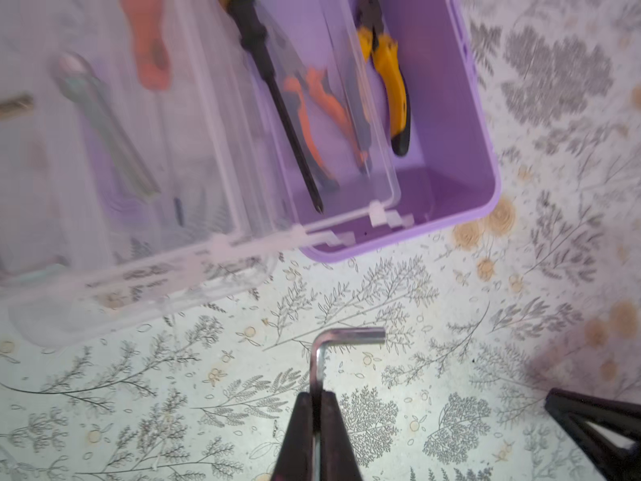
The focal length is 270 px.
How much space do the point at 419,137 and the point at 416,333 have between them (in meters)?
0.17

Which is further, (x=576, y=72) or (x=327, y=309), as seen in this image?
(x=576, y=72)

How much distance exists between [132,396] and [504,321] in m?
0.34

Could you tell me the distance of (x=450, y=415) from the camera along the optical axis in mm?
250

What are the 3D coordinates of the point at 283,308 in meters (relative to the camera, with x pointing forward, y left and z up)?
(0.233, 0.032, -0.056)

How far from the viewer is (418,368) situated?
249 millimetres

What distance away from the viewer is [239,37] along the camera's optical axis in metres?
0.16

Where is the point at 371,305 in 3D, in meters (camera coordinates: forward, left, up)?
(0.247, -0.046, -0.057)

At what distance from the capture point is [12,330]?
0.646 feet

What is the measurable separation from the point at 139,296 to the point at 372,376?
0.21 metres

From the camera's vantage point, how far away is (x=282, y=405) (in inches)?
8.85

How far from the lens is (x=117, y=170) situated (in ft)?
0.38

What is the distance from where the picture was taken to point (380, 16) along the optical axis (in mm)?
258

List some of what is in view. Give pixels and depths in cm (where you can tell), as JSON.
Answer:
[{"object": "silver hex key", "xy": [320, 354]}, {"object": "clear tray", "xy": [363, 137]}, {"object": "orange handle", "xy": [152, 50]}, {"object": "black screwdriver", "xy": [263, 61], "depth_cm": 16.1}]

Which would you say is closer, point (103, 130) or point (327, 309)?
point (103, 130)

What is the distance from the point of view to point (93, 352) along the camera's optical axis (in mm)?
205

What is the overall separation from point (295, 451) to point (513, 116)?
35.7cm

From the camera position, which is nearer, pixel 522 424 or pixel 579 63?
pixel 522 424
